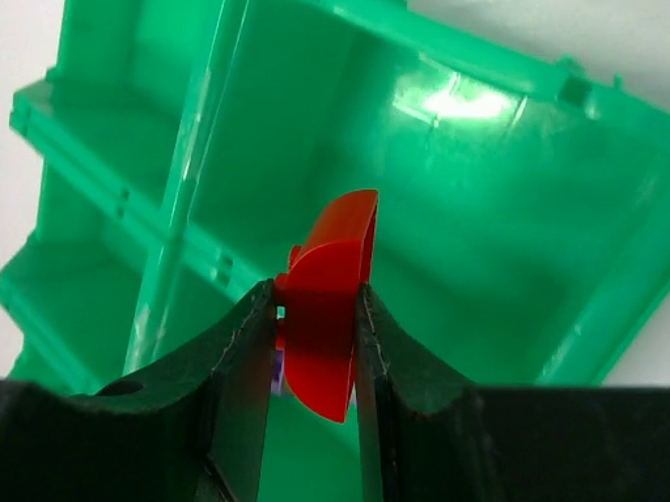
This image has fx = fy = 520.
In the actual world, the spot at pixel (367, 29) is how far from the red lego at (326, 293) (centimeters)? Round it. -> 9
What distance is the tray at (533, 235) from the camera at (centimeters)? Round it. -> 22
Let me check the distance from the spot at pixel (497, 247) to the spot at pixel (169, 28). Answer in centimeters. Round it. -> 23
does the spot at pixel (169, 28) exceed 60 centimeters in distance from the camera -> no
Say whether the red lego at (326, 293) is located less than 6 centimeters from the camera that shot this. -> no
Pick the nearer of the spot at pixel (339, 314) and the spot at pixel (173, 493). -> spot at pixel (173, 493)
